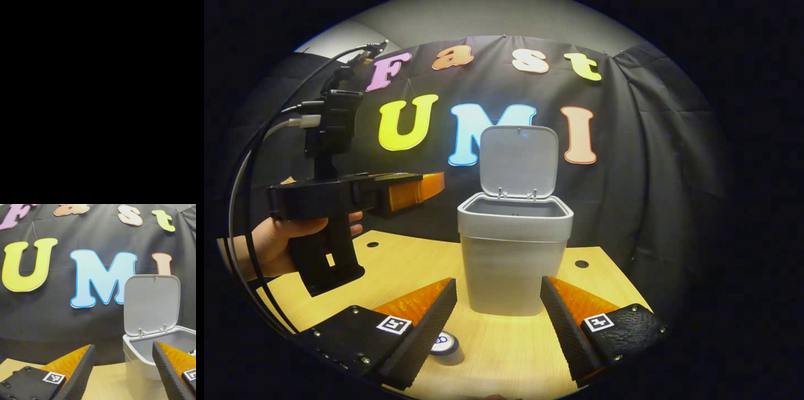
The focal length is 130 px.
Input: How far is the point at column 132, row 341 from me, looking through this camera?
A: 33.3 cm
B: 16.2 cm
Output: A
Input: i need the depth for the point at column 190, row 280
A: 76.9 cm
B: 135.7 cm
Output: A
Input: Say which is more distant from the camera: the point at column 61, row 328 or the point at column 109, row 380.
A: the point at column 61, row 328
B: the point at column 109, row 380
Output: A
Input: Please report the distance between the lens and the point at column 67, row 375.
A: 12.1 cm
B: 8.1 cm
Output: B
